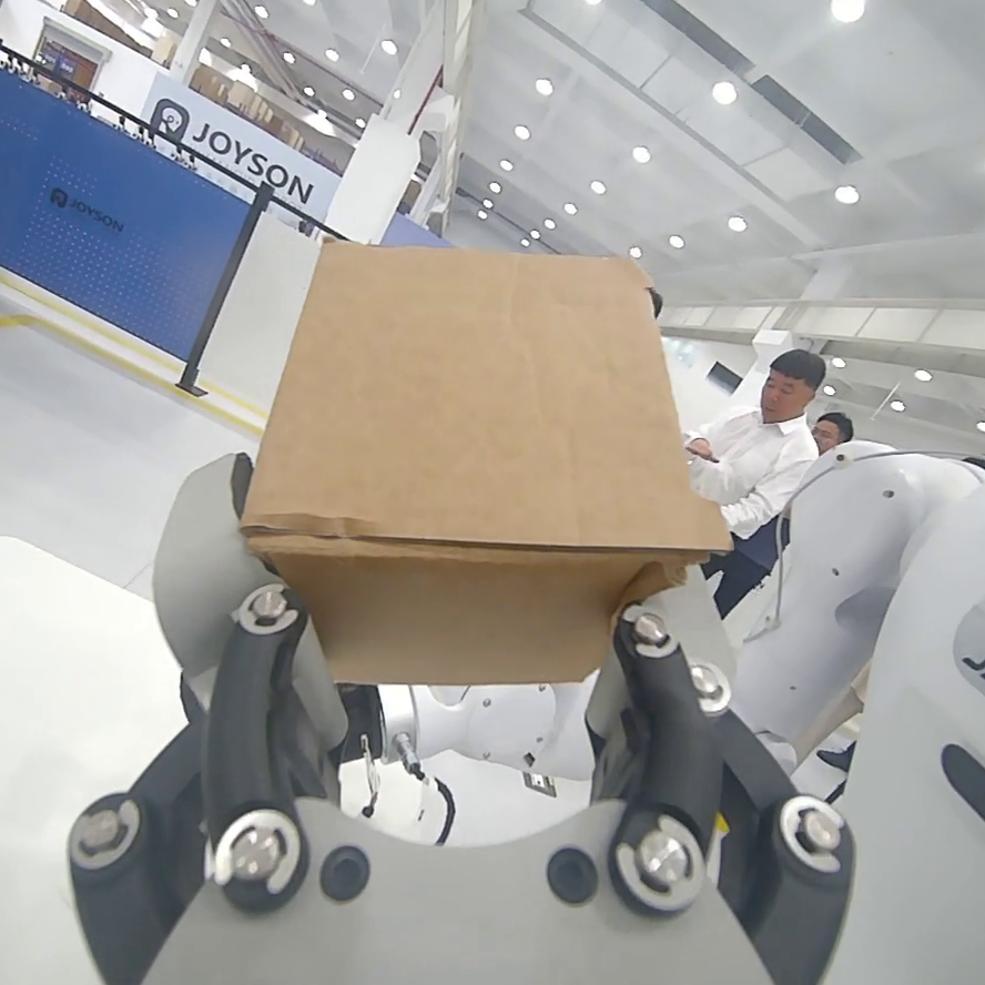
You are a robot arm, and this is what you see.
The distance from the camera to the carton is 9.8 cm.
Width-wise, the carton comes in at 7.6 cm.
